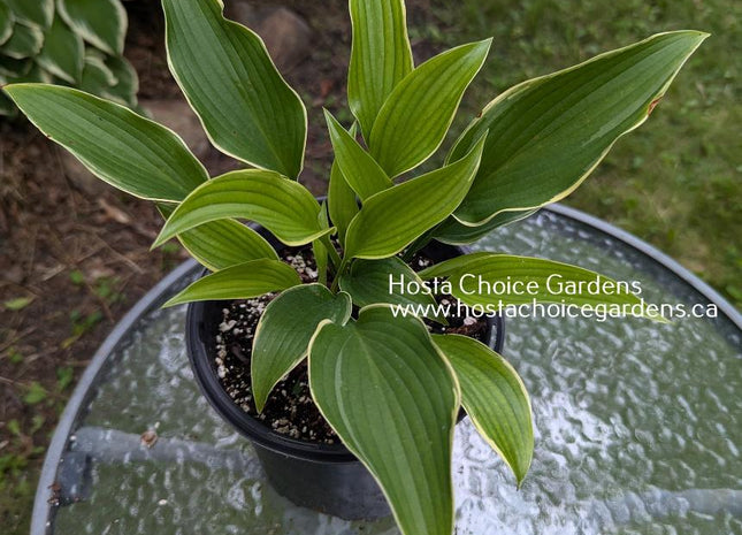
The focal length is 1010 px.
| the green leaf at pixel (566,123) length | 14.7 cm |
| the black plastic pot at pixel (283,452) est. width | 16.4 cm |
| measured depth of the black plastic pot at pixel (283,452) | 51.8 cm |
